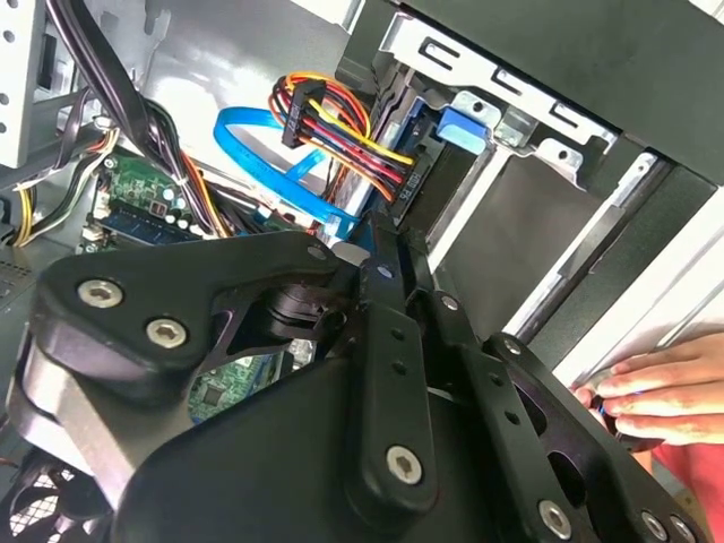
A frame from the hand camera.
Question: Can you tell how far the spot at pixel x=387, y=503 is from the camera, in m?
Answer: 0.057 metres

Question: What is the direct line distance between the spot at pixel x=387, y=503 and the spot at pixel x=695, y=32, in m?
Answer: 0.151 metres

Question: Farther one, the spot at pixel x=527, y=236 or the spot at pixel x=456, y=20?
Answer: the spot at pixel x=527, y=236

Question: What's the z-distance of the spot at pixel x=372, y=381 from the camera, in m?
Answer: 0.074 metres

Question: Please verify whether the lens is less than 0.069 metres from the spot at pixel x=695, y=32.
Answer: no

